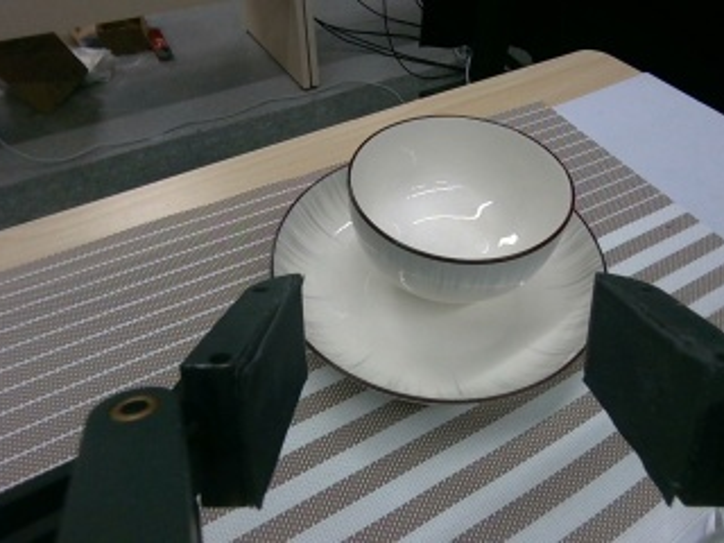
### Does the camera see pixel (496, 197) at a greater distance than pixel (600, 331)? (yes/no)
Yes.

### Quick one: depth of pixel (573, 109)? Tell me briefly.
Estimated at 418mm.

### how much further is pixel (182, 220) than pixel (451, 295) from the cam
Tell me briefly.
By about 104mm.

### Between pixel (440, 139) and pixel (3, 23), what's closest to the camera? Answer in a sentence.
Pixel (440, 139) is closer.

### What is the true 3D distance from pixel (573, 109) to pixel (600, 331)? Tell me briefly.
Looks like 387mm.

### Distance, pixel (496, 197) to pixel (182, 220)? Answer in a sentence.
It comes to 203mm.

